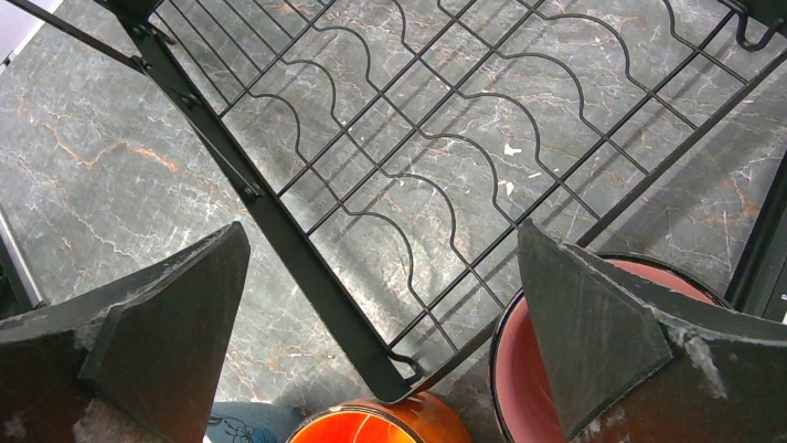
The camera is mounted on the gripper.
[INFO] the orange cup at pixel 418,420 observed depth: 22.5 cm
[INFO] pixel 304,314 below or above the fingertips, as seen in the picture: Below
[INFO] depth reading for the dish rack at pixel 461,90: 33.0 cm
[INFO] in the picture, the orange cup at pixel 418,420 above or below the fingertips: Below
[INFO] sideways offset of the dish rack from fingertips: Right: 5.4 cm
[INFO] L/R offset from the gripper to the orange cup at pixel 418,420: Right: 1.7 cm
